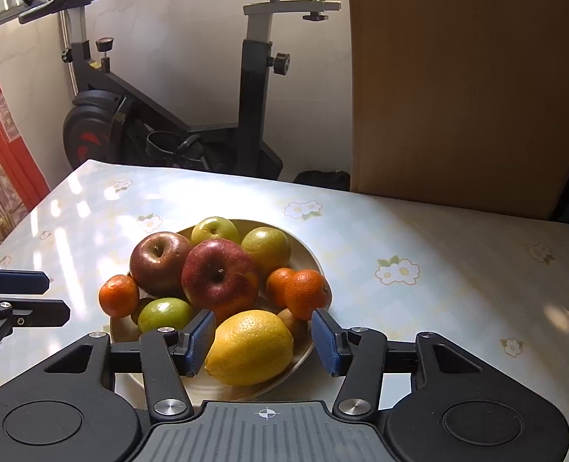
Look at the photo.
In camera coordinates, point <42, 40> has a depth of 79.5 cm.
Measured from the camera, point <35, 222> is 42.5 cm away.
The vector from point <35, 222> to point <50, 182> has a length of 83.6 cm.
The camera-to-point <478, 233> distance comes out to 32.5 cm.
